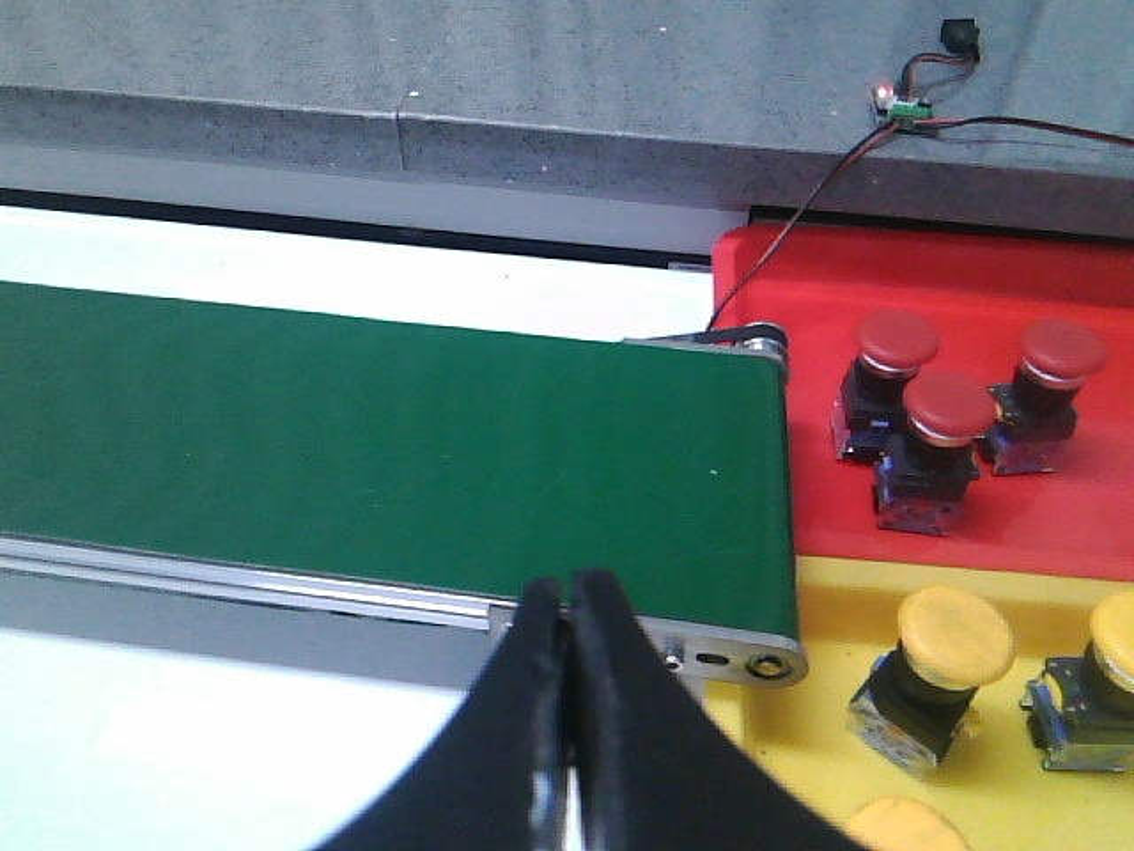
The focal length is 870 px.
2 cm of clearance, enough for the red button near (895, 337)?

No

More than 5.3 cm wide: is that true of the yellow cap near (959, 642)?

No

Checking: how far is the yellow button near (1111, 619) from my camera right now? Use centimeters.

30.0

